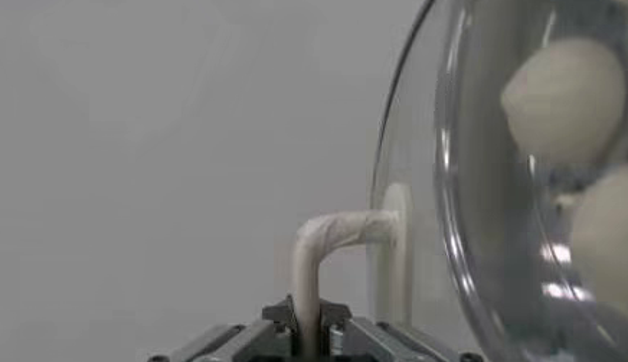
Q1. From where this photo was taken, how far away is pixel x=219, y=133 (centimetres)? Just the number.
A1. 50.4

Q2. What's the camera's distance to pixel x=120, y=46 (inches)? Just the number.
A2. 19.0

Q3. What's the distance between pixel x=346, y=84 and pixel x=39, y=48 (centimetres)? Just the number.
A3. 32.3

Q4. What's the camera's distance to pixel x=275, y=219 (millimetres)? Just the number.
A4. 518

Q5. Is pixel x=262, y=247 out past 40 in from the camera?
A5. no

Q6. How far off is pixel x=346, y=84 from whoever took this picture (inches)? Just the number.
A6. 20.6

